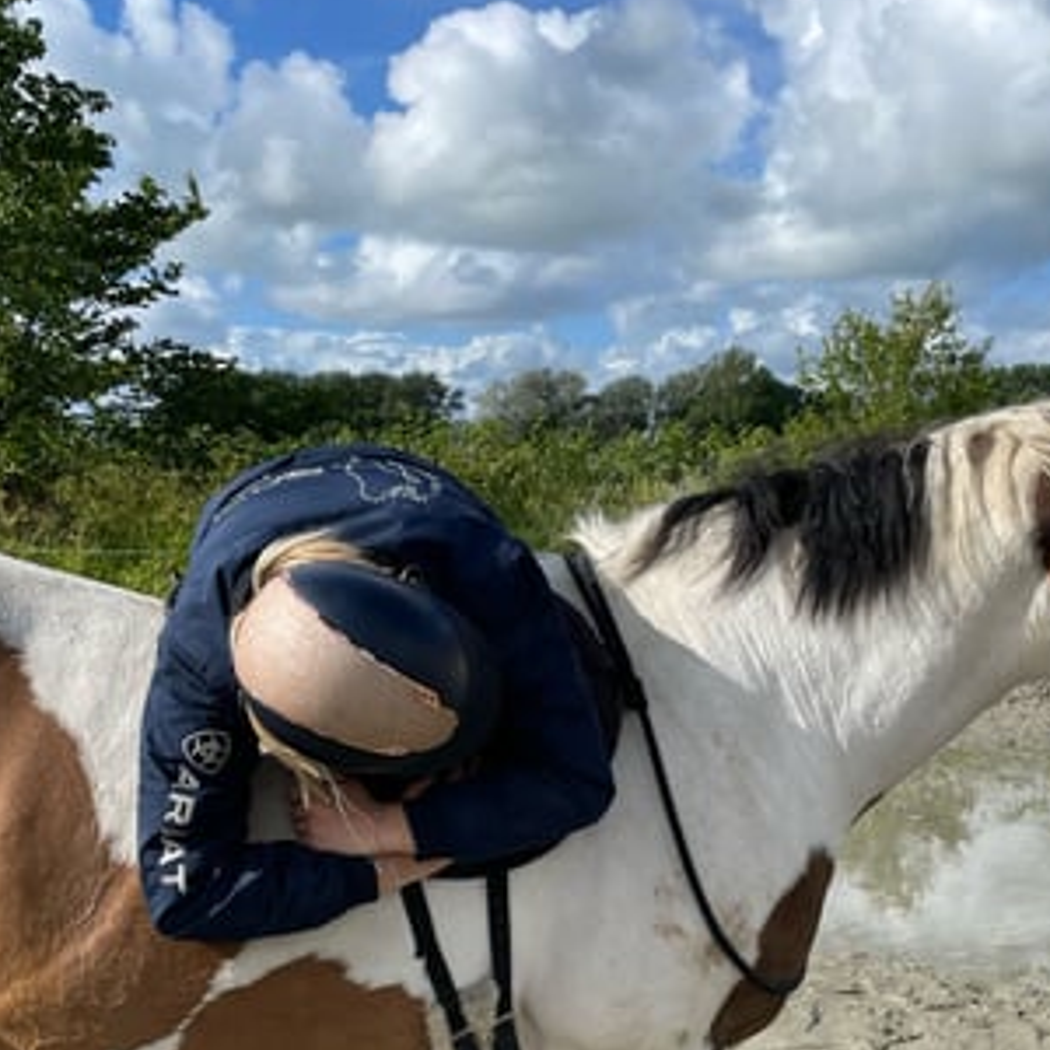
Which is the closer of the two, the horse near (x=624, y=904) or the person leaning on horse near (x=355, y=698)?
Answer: person leaning on horse
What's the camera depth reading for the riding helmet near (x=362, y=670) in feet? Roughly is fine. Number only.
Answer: 6
